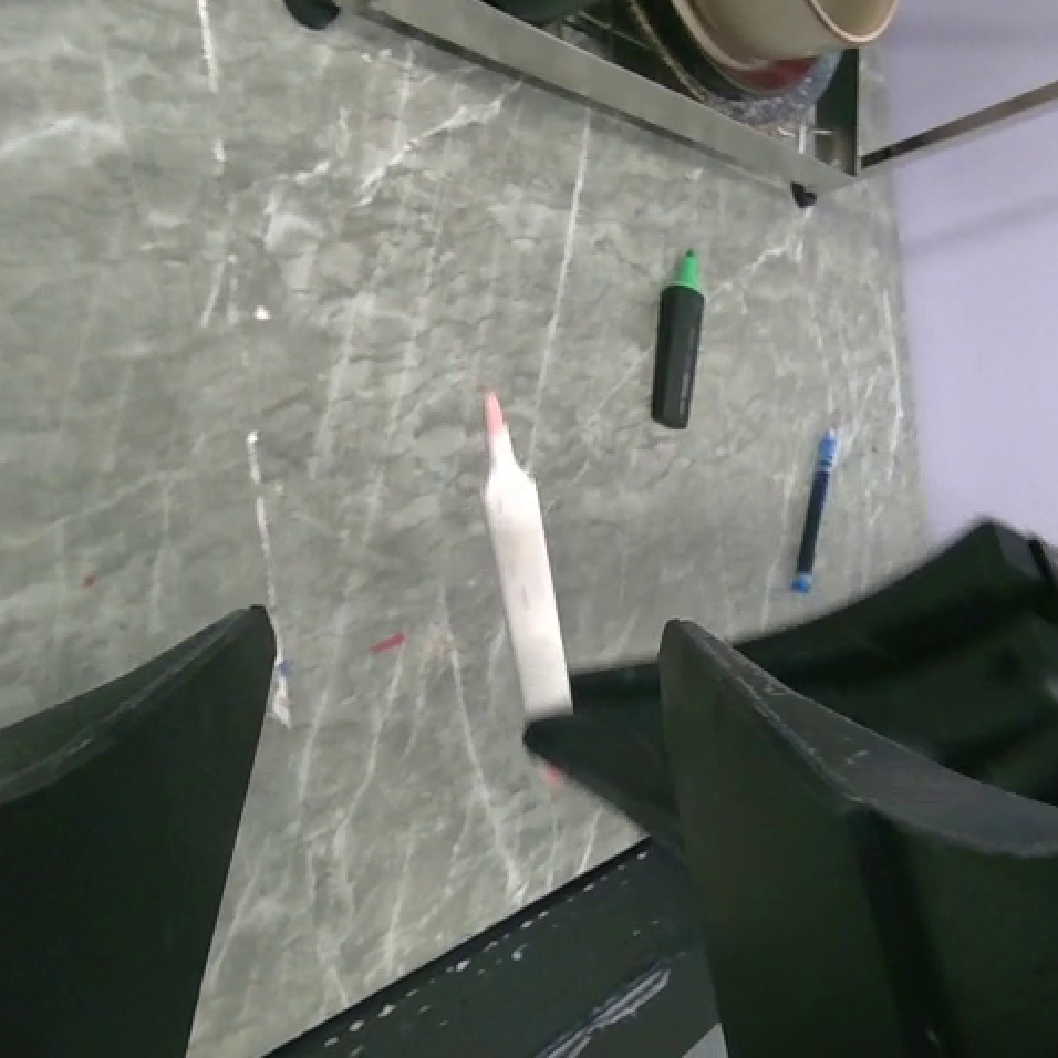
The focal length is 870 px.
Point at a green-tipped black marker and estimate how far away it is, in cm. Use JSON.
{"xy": [682, 304], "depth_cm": 46.1}
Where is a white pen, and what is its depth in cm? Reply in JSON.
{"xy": [510, 492], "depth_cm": 18.9}
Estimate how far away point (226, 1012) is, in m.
0.285
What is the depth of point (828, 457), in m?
0.590
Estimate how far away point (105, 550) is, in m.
0.265
